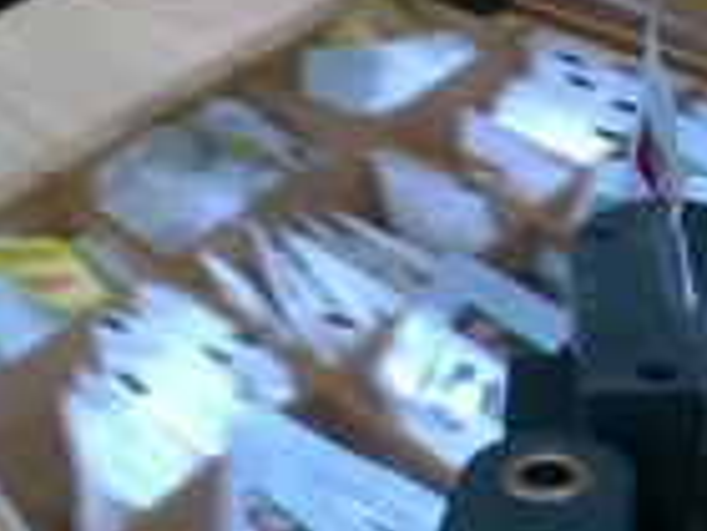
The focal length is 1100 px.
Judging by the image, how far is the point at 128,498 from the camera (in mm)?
259

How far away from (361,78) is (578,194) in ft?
0.362

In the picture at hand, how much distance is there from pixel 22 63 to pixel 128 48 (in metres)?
0.054

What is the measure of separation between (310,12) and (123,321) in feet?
0.486

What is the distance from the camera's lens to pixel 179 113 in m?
0.364

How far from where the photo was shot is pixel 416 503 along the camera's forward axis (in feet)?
0.720

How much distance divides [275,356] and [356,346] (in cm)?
1.9

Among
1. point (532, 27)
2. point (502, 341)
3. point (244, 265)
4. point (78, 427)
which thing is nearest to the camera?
point (502, 341)

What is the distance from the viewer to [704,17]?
6.90 inches

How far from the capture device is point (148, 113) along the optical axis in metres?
0.361

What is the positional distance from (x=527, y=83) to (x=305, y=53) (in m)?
0.081

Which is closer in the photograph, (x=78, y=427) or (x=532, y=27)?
(x=78, y=427)

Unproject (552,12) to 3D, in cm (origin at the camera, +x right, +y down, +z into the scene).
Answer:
(6.4, -8.1, 34.6)

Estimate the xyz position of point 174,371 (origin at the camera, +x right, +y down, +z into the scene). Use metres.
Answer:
(-0.040, 0.025, 0.272)

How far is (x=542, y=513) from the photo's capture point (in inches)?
2.60

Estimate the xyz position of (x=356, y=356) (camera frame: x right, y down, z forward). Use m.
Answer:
(0.002, 0.021, 0.258)

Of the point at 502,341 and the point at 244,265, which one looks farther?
the point at 244,265

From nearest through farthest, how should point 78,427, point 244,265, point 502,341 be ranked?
point 502,341 → point 78,427 → point 244,265

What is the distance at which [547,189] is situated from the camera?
0.969 feet

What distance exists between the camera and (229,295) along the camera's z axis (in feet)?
0.961

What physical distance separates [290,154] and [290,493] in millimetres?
131

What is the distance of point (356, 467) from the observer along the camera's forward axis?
227 millimetres
